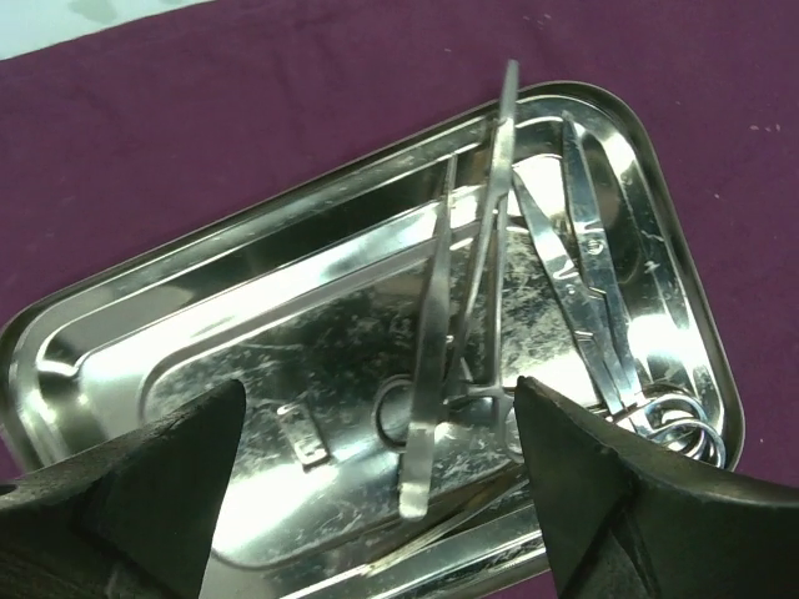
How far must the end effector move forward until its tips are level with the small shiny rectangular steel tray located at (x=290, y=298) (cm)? approx. 3.9 cm
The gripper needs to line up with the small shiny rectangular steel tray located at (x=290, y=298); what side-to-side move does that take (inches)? left: 1.3 in
